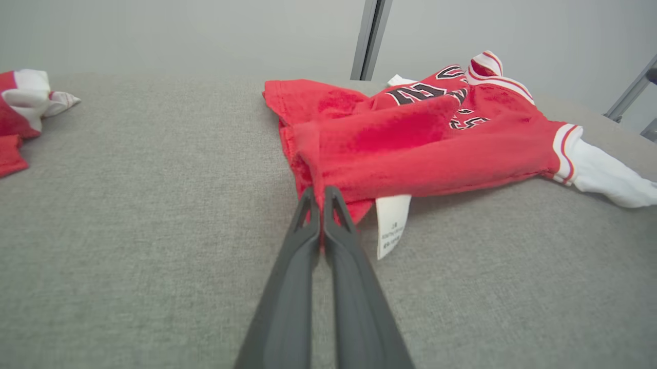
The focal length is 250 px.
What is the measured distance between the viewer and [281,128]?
0.239m

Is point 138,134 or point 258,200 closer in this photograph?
point 258,200

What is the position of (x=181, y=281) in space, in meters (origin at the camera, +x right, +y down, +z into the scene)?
(-0.079, 0.056, 0.132)

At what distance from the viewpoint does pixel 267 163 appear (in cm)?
20.4

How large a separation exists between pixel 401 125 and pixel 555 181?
181 mm

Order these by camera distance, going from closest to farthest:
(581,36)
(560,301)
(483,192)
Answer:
(560,301) → (483,192) → (581,36)

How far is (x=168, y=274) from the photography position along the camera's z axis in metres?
0.133

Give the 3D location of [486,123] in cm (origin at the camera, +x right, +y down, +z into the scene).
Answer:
(16.7, -5.7, 26.3)

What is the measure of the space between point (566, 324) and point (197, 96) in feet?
1.223

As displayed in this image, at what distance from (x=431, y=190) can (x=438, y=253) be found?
4.2cm

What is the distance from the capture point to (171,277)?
0.133 meters

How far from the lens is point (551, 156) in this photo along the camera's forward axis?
0.241 meters

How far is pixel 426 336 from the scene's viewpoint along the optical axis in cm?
12.9

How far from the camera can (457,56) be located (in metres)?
0.703

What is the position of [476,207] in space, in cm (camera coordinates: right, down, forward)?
(11.6, 2.4, 19.7)

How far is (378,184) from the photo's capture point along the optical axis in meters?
0.144

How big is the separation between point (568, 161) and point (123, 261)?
1.205ft

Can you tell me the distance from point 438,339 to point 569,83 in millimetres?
1114

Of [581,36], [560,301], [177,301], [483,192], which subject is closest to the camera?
[177,301]

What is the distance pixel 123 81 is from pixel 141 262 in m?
0.291

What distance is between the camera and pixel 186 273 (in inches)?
5.33

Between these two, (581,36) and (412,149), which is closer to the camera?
(412,149)

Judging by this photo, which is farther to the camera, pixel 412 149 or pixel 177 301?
pixel 412 149
